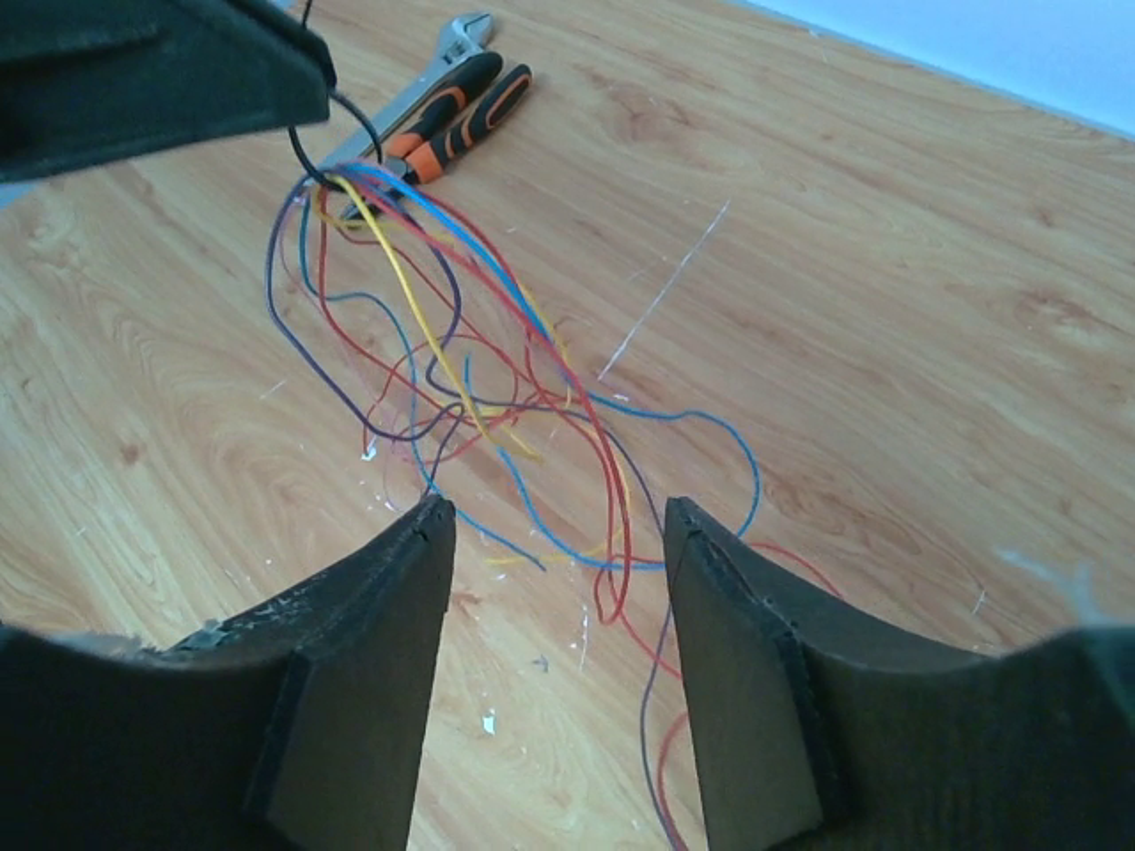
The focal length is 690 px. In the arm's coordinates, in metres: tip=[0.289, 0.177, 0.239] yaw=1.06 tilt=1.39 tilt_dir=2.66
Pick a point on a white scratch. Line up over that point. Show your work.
White scratch: pixel (719, 217)
Going straight down, the gripper lands at: (620, 683)
Error right in the picture ≈ 0.082 m
Error up in the picture ≈ 0.300 m
Picture right, in the arm's axes = (cos(yaw), sin(yaw)) = (cos(1.06), sin(1.06)) = (0.489, 0.872)
Picture up, in the arm's axes = (-sin(yaw), cos(yaw)) = (-0.872, 0.489)
Move = error right · picture right + error up · picture up = 0.082 · (0.489, 0.872) + 0.300 · (-0.872, 0.489) = (-0.222, 0.218) m
Target = tip + move = (0.289, 0.177) + (-0.222, 0.218) = (0.067, 0.395) m
Distance to move = √((-0.222)² + 0.218²) = 0.311 m
Already lined up (within 0.02 m)? 0.311 ≥ 0.02, so no
